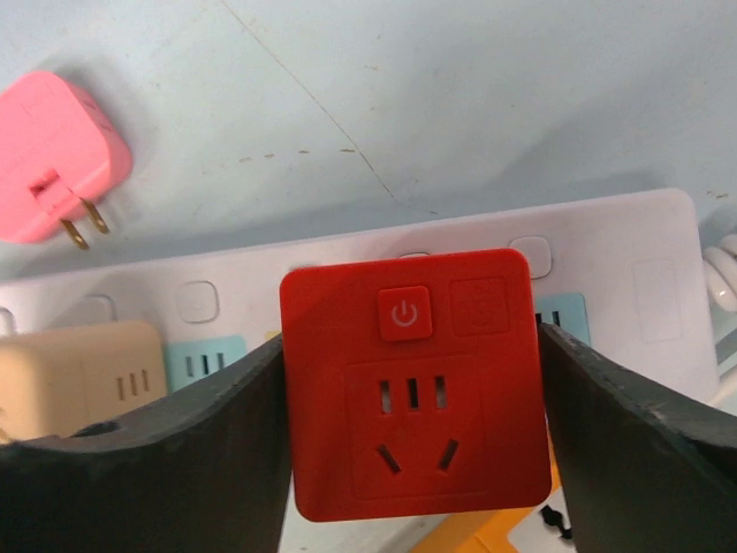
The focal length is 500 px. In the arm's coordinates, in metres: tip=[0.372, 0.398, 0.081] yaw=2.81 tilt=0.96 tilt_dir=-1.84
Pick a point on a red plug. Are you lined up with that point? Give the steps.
Red plug: pixel (415, 377)
Spot straight below the gripper: (422, 335)
Error right in the image ≈ 0.001 m
Error up in the image ≈ -0.008 m
Image right, in the arm's axes = (cos(yaw), sin(yaw)) = (cos(2.81), sin(2.81)) = (-0.946, 0.326)
Image up, in the arm's axes = (-sin(yaw), cos(yaw)) = (-0.326, -0.946)
Move = error right * image right + error up * image up = 0.001 * (-0.946, 0.326) + (-0.008) * (-0.326, -0.946) = (0.002, 0.008) m
Goal = tip + move = (0.372, 0.398) + (0.002, 0.008) = (0.374, 0.406) m
Length of the move = sqrt(0.002^2 + 0.008^2) = 0.008 m
Lined up (within 0.02 m)? 0.008 < 0.02, so yes
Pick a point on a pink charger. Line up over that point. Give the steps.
Pink charger: pixel (38, 156)
Spot straight below the gripper: (422, 335)
Error right in the image ≈ -0.167 m
Error up in the image ≈ 0.073 m
Image right, in the arm's axes = (cos(yaw), sin(yaw)) = (cos(2.81), sin(2.81)) = (-0.946, 0.326)
Image up, in the arm's axes = (-sin(yaw), cos(yaw)) = (-0.326, -0.946)
Move = error right * image right + error up * image up = -0.167 * (-0.946, 0.326) + 0.073 * (-0.326, -0.946) = (0.134, -0.123) m
Goal = tip + move = (0.372, 0.398) + (0.134, -0.123) = (0.506, 0.275) m
Length of the move = sqrt(0.134^2 + (-0.123)^2) = 0.182 m
Lined up to begin with (within 0.02 m)? 0.182 >= 0.02, so no
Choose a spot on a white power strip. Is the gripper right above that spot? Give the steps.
White power strip: pixel (612, 252)
Spot straight below the gripper: (422, 335)
Error right in the image ≈ 0.064 m
Error up in the image ≈ 0.028 m
Image right, in the arm's axes = (cos(yaw), sin(yaw)) = (cos(2.81), sin(2.81)) = (-0.946, 0.326)
Image up, in the arm's axes = (-sin(yaw), cos(yaw)) = (-0.326, -0.946)
Move = error right * image right + error up * image up = 0.064 * (-0.946, 0.326) + 0.028 * (-0.326, -0.946) = (-0.070, -0.006) m
Goal = tip + move = (0.372, 0.398) + (-0.070, -0.006) = (0.302, 0.392) m
Length of the move = sqrt((-0.070)^2 + (-0.006)^2) = 0.070 m
Lined up (within 0.02 m)? 0.070 >= 0.02, so no
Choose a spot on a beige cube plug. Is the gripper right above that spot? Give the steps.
Beige cube plug: pixel (24, 386)
Spot straight below the gripper: (422, 335)
Error right in the image ≈ -0.104 m
Error up in the image ≈ -0.012 m
Image right, in the arm's axes = (cos(yaw), sin(yaw)) = (cos(2.81), sin(2.81)) = (-0.946, 0.326)
Image up, in the arm's axes = (-sin(yaw), cos(yaw)) = (-0.326, -0.946)
Move = error right * image right + error up * image up = -0.104 * (-0.946, 0.326) + (-0.012) * (-0.326, -0.946) = (0.102, -0.023) m
Goal = tip + move = (0.372, 0.398) + (0.102, -0.023) = (0.474, 0.375) m
Length of the move = sqrt(0.102^2 + (-0.023)^2) = 0.105 m
Lined up (within 0.02 m)? 0.105 >= 0.02, so no
